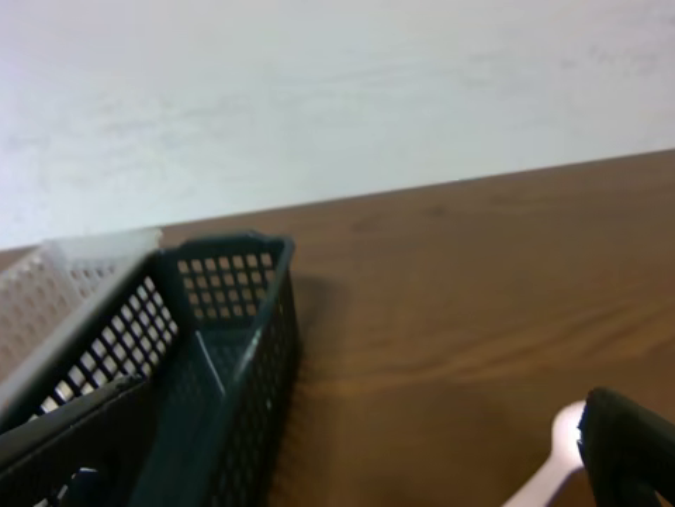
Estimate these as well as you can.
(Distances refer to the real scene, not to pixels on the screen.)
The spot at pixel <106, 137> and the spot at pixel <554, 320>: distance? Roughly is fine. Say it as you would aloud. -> Fifty-five centimetres
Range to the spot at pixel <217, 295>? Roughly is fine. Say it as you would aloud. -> Thirty-nine centimetres
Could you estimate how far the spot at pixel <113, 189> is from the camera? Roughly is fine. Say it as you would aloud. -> Sixty-one centimetres
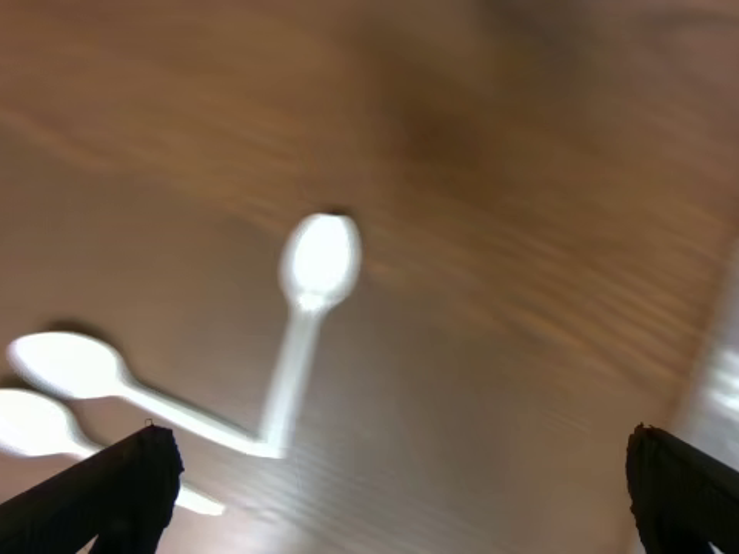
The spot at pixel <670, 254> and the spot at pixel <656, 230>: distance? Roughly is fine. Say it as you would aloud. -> Two centimetres
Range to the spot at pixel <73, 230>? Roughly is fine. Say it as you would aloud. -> Thirty-five centimetres
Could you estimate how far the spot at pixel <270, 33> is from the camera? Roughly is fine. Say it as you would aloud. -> Thirty-six centimetres
